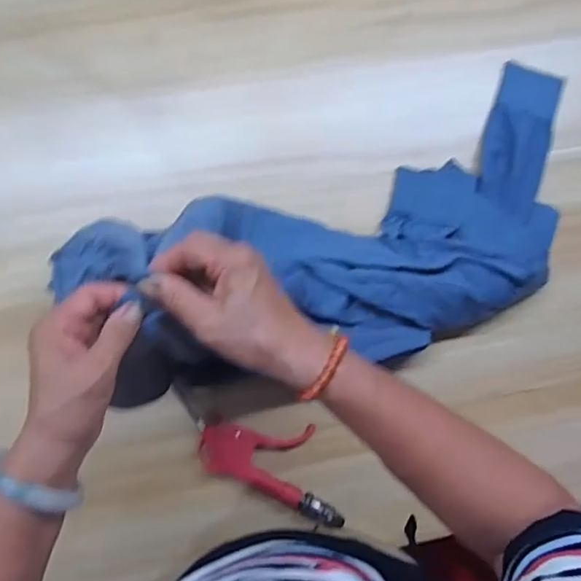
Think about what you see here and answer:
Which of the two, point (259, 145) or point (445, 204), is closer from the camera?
point (445, 204)

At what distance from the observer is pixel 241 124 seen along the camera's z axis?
2.266 feet

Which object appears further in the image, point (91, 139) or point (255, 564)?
point (91, 139)

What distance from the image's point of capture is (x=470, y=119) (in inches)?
27.20

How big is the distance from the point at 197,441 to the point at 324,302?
0.208 meters

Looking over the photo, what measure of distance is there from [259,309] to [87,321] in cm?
12.7

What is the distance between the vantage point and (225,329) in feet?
1.153

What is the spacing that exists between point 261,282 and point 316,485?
43.0 cm

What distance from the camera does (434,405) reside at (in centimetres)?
37.2

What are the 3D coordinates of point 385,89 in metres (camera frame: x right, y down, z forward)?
(0.121, -0.257, 0.695)

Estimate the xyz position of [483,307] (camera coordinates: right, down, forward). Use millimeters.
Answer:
(213, 19, 600)

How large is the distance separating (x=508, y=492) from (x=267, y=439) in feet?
1.004

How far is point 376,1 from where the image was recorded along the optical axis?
659 mm

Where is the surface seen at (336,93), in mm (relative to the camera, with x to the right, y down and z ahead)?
(59, -253, 700)

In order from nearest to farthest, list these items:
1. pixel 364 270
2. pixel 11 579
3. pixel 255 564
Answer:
pixel 11 579 → pixel 255 564 → pixel 364 270

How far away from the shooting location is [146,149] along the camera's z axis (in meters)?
0.656

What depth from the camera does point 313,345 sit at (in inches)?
14.40

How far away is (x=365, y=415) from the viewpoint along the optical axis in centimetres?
36.5

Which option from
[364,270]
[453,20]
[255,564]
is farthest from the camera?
[453,20]

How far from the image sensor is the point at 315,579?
37.1cm

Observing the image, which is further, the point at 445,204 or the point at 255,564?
the point at 445,204

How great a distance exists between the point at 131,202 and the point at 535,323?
521mm

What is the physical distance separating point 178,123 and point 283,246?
8.50 inches
